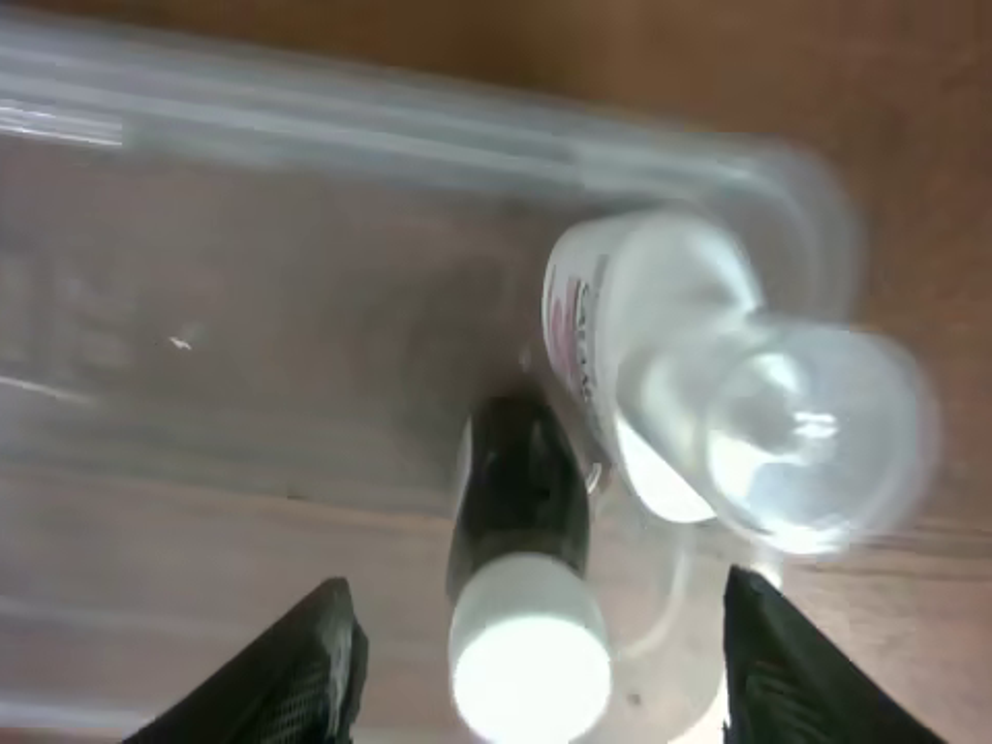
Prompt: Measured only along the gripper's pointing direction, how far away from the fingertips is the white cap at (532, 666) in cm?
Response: 1.6cm

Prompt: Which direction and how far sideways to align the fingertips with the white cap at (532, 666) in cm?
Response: 0.4cm right

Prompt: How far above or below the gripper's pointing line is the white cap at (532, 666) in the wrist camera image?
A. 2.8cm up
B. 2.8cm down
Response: B

